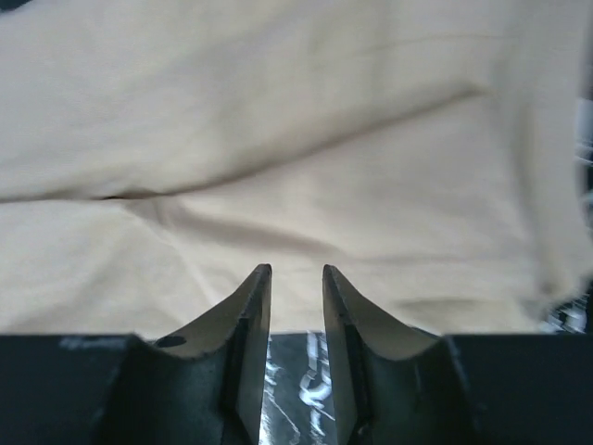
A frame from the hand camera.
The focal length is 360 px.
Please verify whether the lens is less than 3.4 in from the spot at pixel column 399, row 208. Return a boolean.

false

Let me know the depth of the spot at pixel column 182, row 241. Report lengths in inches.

I'd estimate 9.0 in.

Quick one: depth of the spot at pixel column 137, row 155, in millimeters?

It's about 209 mm away.

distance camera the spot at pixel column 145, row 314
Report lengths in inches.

10.0 in, roughly.

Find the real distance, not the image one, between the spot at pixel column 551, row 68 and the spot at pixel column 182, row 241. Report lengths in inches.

roughly 8.7 in

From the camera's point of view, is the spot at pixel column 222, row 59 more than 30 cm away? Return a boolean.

false

